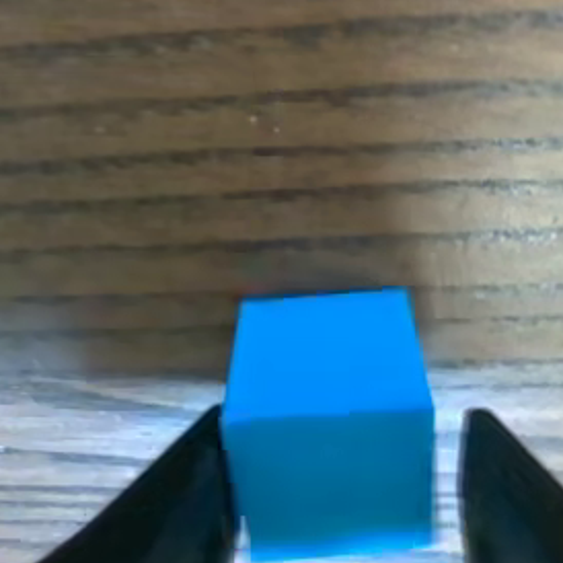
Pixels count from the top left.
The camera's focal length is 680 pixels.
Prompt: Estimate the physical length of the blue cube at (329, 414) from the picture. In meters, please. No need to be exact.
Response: 0.03

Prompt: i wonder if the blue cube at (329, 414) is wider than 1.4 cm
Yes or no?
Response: Yes

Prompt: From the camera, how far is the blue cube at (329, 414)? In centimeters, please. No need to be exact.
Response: 8

